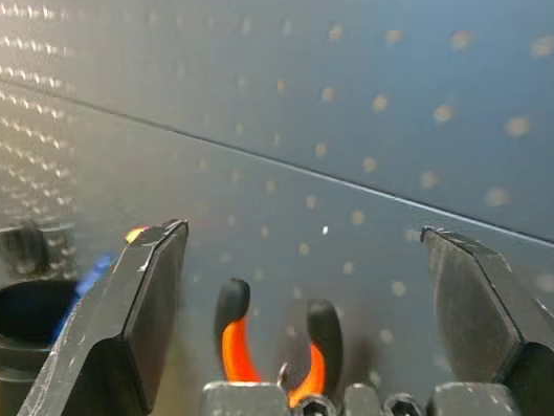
* **pixel (175, 8) to pixel (545, 364) straight line (m):** 0.23
* **pixel (175, 8) distance to camera (m):** 0.23
* **pixel (553, 82) depth estimate (m):** 0.13
* **pixel (473, 233) camera depth (m):** 0.16
* **spatial distance pixel (473, 233) to pixel (195, 72) (m):** 0.16
* **closest between pixel (195, 72) and pixel (398, 22):** pixel (398, 22)
